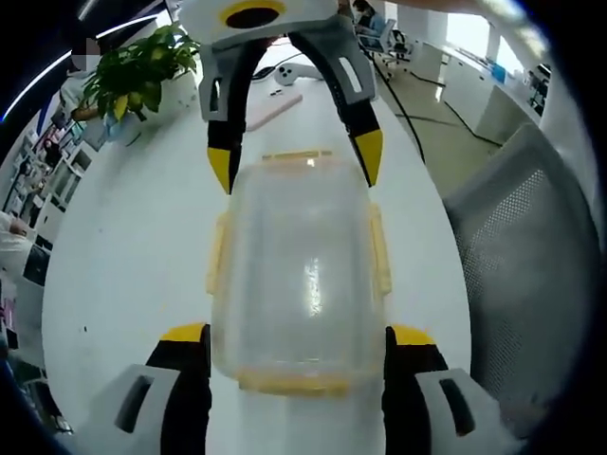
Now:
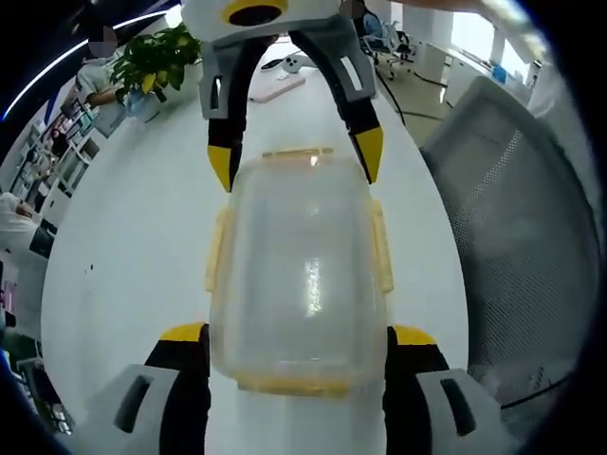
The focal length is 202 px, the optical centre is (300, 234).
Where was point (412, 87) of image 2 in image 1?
[408, 87]
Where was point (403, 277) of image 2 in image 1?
hidden
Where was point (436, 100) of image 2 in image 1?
[433, 100]
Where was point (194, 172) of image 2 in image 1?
[174, 236]
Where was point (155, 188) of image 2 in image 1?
[134, 249]
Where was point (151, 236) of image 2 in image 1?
[139, 315]
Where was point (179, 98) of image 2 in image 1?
[158, 120]
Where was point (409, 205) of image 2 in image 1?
[431, 290]
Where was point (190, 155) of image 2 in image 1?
[168, 208]
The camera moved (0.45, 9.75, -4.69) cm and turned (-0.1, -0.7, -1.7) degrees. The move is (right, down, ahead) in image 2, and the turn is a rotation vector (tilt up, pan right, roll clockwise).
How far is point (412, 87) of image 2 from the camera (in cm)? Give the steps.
Same point in image 1: (408, 87)
Lens distortion: too large to triangulate
Depth ≈ 183.2 cm
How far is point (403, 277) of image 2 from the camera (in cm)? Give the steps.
Same point in image 1: hidden, so can't triangulate
Depth ≈ 17.9 cm
